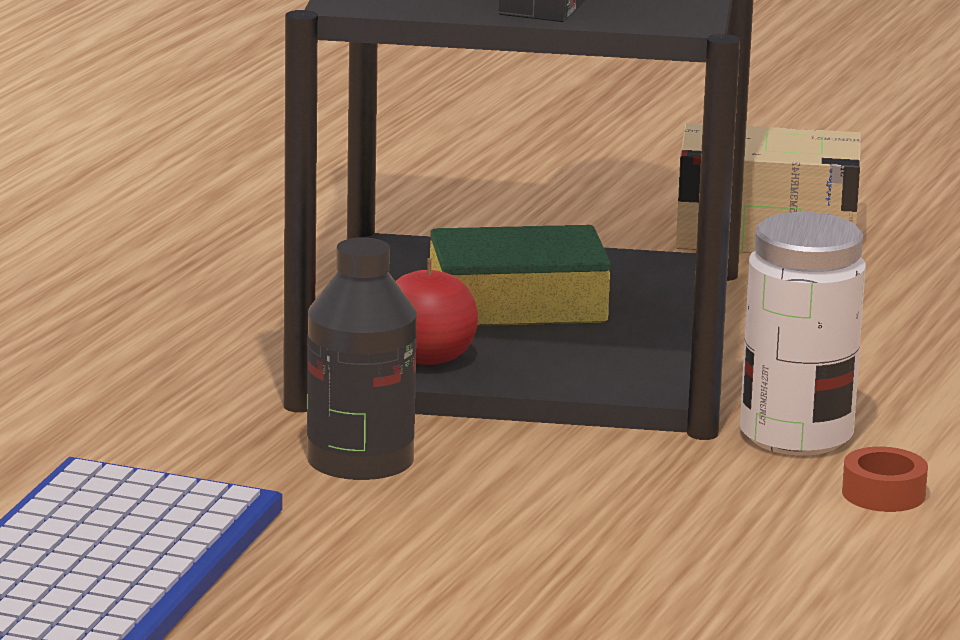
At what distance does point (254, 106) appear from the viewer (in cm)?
262.7

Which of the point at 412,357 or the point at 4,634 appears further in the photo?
the point at 412,357

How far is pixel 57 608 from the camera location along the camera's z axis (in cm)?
182.8

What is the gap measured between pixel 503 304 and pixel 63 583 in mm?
439

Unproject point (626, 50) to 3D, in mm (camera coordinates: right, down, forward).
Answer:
(83, -152, 2013)

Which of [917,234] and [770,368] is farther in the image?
[917,234]

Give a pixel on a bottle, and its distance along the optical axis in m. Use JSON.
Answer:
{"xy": [361, 368], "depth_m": 1.997}

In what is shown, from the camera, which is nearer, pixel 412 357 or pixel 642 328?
pixel 412 357

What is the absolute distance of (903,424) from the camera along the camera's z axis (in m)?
2.115

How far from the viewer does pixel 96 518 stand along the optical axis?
192.8 cm

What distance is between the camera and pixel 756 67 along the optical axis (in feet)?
9.001

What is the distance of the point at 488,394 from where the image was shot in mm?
2105

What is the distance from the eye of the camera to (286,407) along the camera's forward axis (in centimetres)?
211.2

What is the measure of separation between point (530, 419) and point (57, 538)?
33.0 cm

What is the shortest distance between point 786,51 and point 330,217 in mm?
520

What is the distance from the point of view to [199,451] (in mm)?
2054

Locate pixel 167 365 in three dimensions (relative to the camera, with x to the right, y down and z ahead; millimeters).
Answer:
(-190, 28, 2171)

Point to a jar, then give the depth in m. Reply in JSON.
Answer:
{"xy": [802, 333], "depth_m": 2.035}

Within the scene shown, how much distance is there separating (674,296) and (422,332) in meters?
0.215
